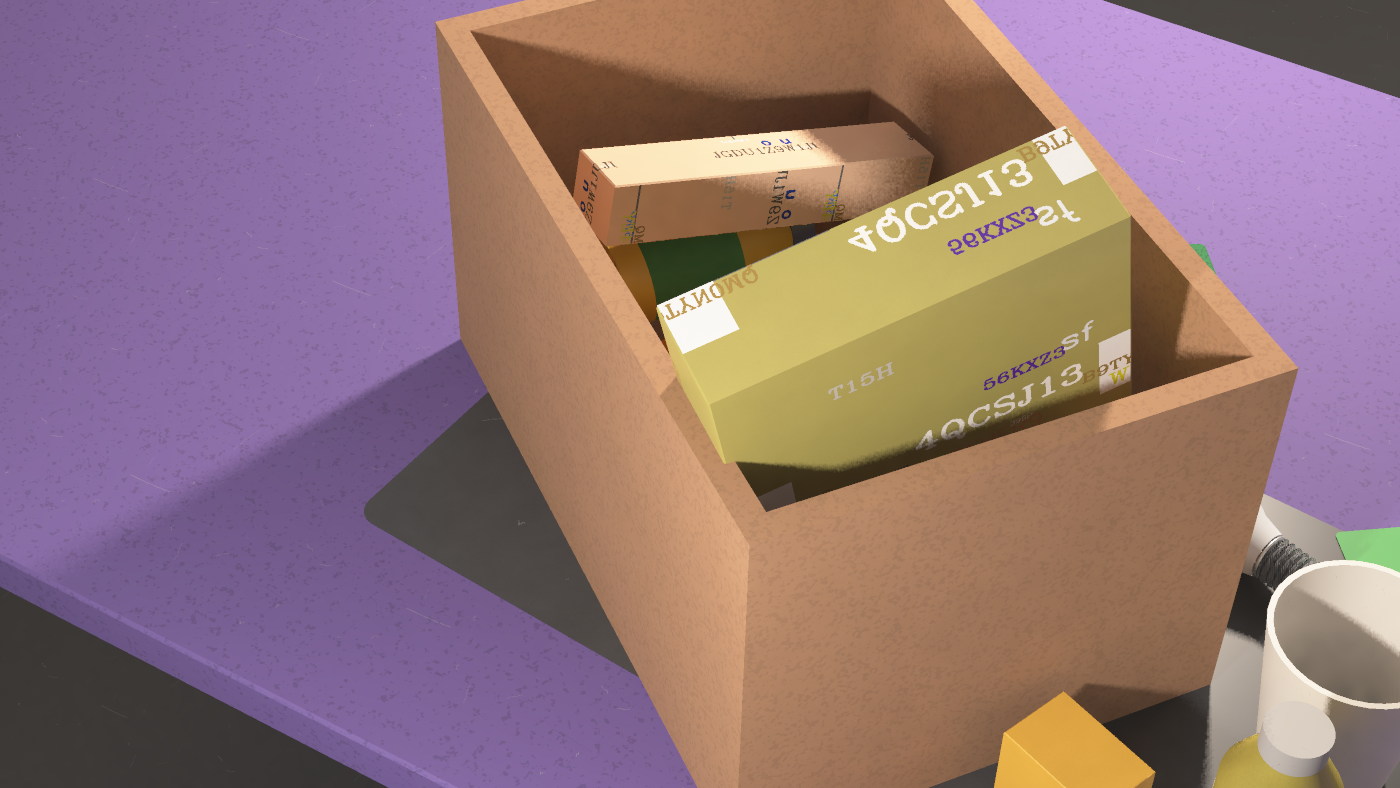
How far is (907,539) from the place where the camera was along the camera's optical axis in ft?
3.137

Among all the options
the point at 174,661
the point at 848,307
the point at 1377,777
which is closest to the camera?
the point at 848,307

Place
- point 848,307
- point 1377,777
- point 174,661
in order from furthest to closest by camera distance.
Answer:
point 174,661
point 1377,777
point 848,307

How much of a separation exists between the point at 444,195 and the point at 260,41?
20.3 cm

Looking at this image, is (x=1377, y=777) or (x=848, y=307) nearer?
(x=848, y=307)

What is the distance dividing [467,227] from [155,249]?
24.7cm

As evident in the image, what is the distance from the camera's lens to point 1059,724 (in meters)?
1.061

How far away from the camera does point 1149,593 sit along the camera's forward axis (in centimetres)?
106.5

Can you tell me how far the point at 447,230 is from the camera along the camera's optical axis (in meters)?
1.381

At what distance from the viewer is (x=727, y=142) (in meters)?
1.194

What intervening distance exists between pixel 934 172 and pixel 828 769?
0.358 metres

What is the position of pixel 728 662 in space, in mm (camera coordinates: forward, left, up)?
(989, -12, -115)

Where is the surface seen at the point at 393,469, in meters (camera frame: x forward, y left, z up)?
(1.242, 0.165, -0.041)

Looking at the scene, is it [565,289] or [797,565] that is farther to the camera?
[565,289]

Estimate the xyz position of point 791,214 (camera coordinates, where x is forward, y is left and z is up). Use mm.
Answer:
(1196, -48, 93)

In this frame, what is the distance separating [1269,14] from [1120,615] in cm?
168.4

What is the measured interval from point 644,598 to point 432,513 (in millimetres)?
176

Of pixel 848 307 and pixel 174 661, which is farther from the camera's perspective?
pixel 174 661

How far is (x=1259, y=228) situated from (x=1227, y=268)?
4.5 cm

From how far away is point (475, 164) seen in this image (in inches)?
45.80

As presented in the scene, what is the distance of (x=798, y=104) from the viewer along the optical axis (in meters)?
1.282

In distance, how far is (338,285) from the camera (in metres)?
1.345

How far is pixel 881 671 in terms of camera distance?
1.015 m
